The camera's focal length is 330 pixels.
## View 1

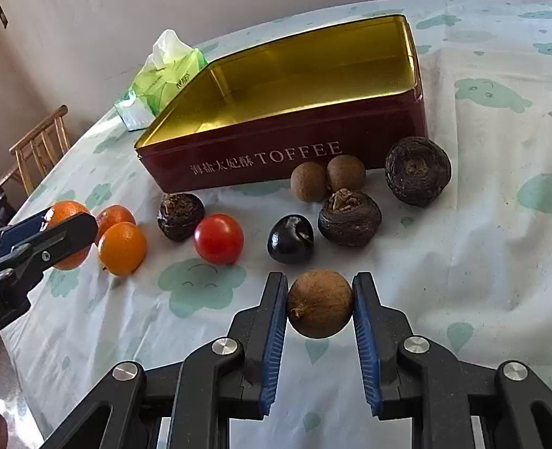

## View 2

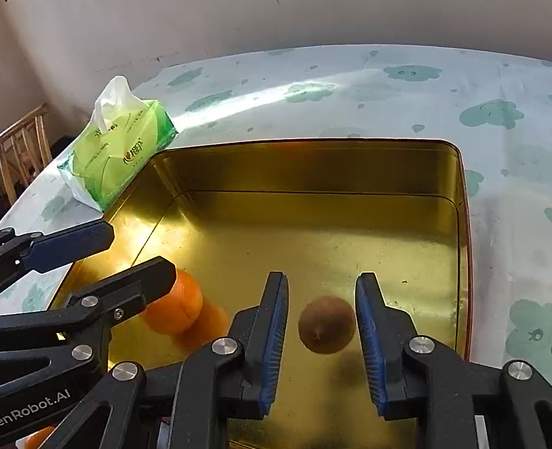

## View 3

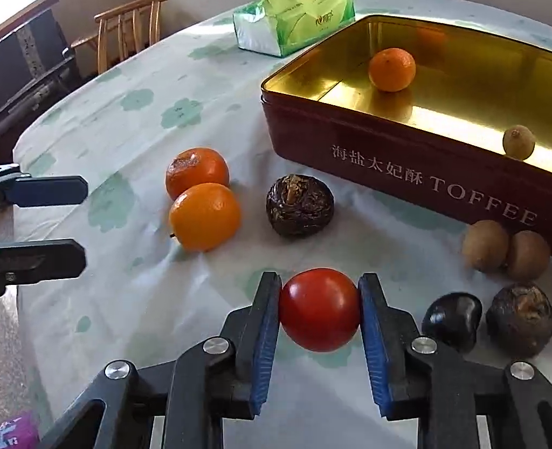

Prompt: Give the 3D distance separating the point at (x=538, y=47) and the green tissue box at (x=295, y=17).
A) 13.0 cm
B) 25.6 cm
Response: B

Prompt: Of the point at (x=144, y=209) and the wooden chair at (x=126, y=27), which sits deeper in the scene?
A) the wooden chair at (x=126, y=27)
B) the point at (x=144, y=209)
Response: A

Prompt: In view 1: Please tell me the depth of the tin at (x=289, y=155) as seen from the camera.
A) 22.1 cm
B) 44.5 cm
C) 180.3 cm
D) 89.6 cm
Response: A

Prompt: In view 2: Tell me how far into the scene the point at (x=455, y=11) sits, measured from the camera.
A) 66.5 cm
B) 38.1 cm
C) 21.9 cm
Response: B

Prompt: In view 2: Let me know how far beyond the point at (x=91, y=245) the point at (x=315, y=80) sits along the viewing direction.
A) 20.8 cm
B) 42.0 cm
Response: A

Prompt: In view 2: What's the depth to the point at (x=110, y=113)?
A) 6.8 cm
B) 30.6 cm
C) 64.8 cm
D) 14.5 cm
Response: B

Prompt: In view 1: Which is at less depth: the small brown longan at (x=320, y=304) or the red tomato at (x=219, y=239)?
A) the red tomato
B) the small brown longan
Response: B

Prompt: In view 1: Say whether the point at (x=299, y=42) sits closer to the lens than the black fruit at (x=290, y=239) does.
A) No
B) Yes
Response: A

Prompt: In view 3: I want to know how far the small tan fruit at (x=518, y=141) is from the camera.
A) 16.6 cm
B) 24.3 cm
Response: A

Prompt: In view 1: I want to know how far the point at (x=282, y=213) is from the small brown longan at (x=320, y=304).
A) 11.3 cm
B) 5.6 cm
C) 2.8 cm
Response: A

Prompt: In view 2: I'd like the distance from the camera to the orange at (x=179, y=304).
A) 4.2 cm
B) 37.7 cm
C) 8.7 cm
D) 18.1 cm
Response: D

